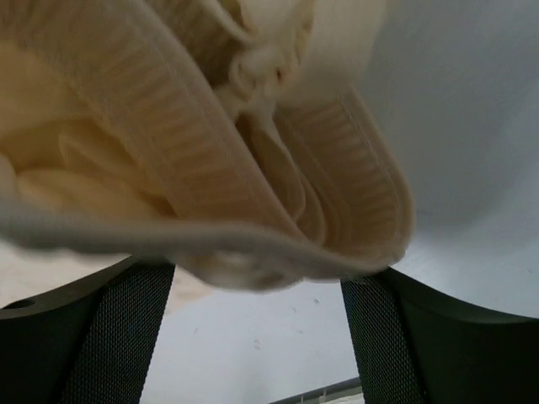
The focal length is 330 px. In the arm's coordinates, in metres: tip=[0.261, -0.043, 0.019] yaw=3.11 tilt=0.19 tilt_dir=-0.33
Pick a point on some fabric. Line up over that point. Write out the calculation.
Fabric: at (197, 132)
Where the gripper would land: (261, 224)
Error right in the picture ≈ -0.008 m
Error up in the picture ≈ 0.073 m
Picture right, in the arm's axes = (cos(yaw), sin(yaw)) = (cos(3.11), sin(3.11)) = (-1.000, 0.032)
Picture up, in the arm's axes = (-sin(yaw), cos(yaw)) = (-0.032, -1.000)
Move = error right * picture right + error up * picture up = -0.008 * (-1.000, 0.032) + 0.073 * (-0.032, -1.000) = (0.006, -0.073) m
Goal = tip + move = (0.261, -0.043) + (0.006, -0.073) = (0.267, -0.116) m
Length of the move = sqrt(0.006^2 + (-0.073)^2) = 0.073 m
Lined up to begin with (within 0.02 m)? 0.073 >= 0.02, so no
